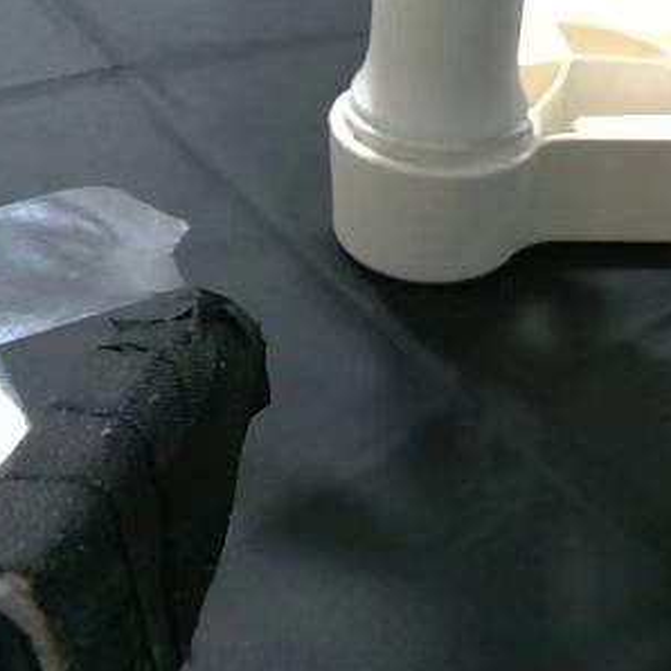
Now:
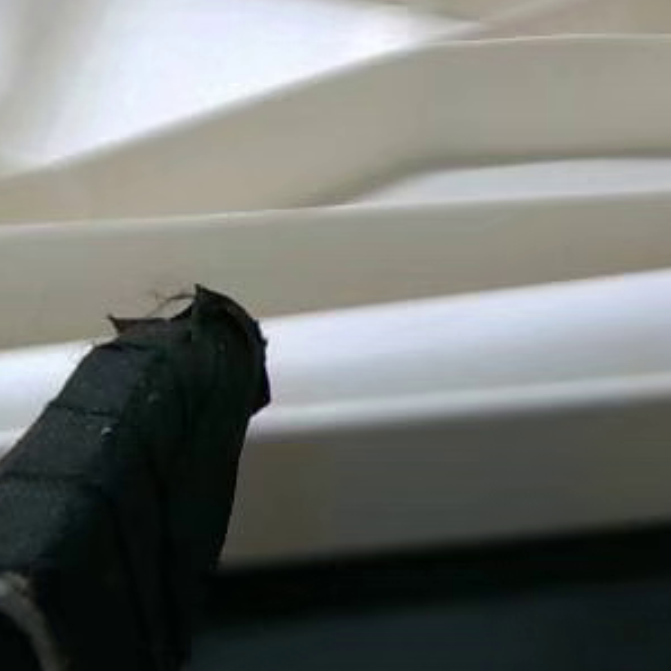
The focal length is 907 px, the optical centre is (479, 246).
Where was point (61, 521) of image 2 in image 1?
on the gripper
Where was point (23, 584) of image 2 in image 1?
on the gripper
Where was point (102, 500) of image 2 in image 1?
on the gripper
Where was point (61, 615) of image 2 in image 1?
on the gripper
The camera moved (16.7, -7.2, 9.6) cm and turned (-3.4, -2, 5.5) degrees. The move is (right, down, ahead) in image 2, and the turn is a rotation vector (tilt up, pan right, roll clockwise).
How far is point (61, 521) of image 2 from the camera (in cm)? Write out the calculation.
In image 1: it moves with the camera, so can't triangulate
Estimated depth: about 6.2 cm
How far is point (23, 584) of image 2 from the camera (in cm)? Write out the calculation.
In image 1: it moves with the camera, so can't triangulate
Estimated depth: about 5.8 cm
